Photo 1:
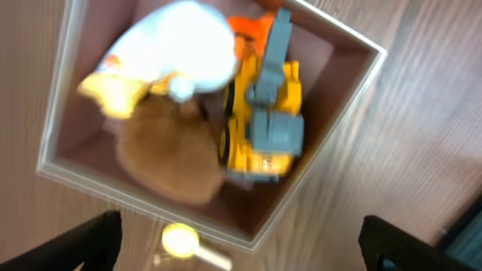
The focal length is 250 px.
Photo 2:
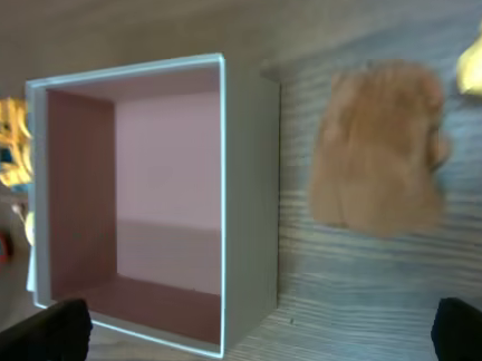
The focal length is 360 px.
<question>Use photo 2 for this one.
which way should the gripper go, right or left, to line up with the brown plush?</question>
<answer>Right.</answer>
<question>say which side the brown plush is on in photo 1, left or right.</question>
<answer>Left.</answer>
